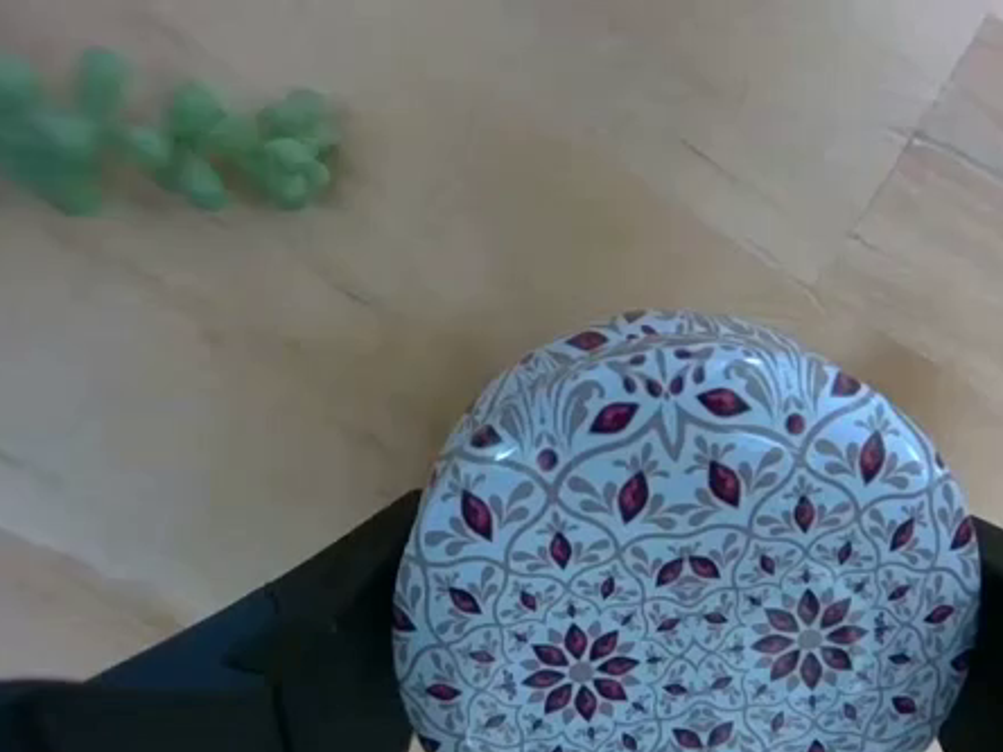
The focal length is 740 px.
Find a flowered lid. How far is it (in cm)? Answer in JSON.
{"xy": [690, 574], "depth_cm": 7.0}
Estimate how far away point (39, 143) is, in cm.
9.0
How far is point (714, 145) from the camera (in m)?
0.100
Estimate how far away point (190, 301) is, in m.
0.102
